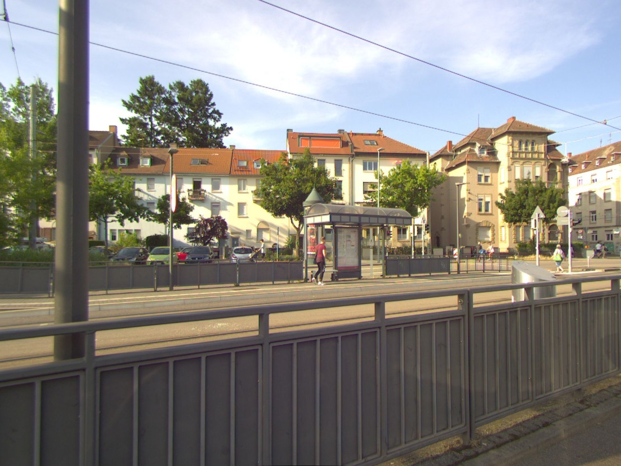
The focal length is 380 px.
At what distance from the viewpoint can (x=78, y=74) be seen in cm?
146

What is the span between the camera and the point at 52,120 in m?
1.32

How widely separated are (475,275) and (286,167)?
26288mm

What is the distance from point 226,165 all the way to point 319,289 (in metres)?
39.1

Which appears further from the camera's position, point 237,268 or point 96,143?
point 96,143

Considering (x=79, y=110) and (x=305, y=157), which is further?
(x=305, y=157)

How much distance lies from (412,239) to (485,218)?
11.5 metres

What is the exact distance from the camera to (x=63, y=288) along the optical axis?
11.1 meters

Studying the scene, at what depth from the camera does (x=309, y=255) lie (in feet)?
45.3

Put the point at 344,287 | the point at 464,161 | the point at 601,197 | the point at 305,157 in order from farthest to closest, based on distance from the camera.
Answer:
the point at 601,197 > the point at 464,161 > the point at 305,157 > the point at 344,287

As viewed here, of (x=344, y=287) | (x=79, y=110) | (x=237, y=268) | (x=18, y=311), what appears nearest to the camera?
(x=79, y=110)

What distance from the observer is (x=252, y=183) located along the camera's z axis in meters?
48.4

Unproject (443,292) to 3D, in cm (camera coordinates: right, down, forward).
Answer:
(417, 180, 1203)

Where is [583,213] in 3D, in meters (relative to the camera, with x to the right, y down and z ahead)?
(49.29, -3.37, 69.79)

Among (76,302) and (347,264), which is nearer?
(76,302)

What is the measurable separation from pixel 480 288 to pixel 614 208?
220ft

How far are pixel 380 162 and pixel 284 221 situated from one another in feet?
48.0

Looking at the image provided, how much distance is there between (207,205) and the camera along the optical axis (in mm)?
47595

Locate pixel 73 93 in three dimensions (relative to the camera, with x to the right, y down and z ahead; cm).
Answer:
(-87, -49, 139)

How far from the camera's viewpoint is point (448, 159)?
56.3 meters

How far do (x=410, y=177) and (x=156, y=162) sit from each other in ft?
102

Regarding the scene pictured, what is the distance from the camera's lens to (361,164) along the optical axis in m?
53.1

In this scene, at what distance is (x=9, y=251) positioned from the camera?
18967 millimetres
